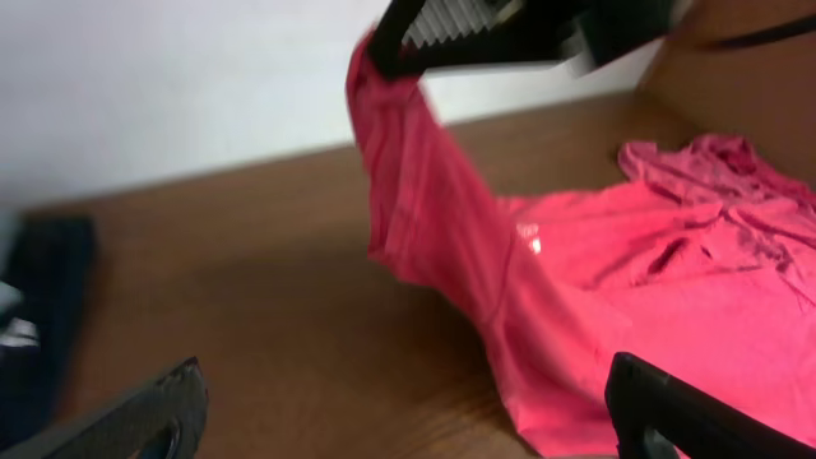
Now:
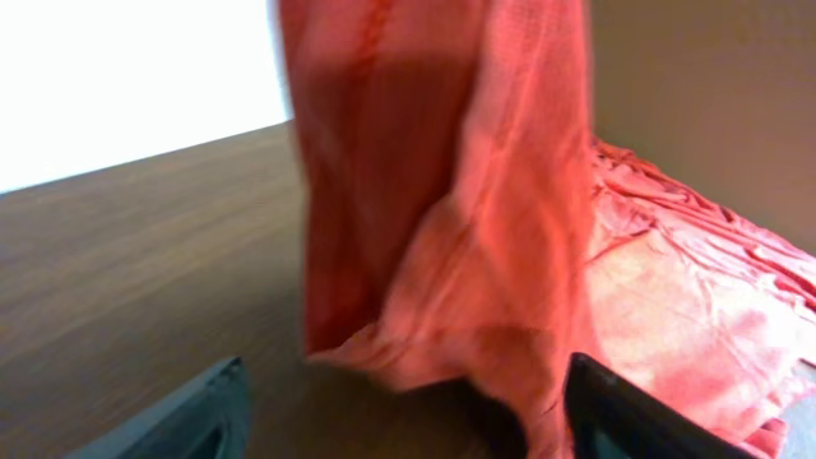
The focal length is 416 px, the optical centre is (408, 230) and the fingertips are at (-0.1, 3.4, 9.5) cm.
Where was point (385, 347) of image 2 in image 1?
[388, 255]
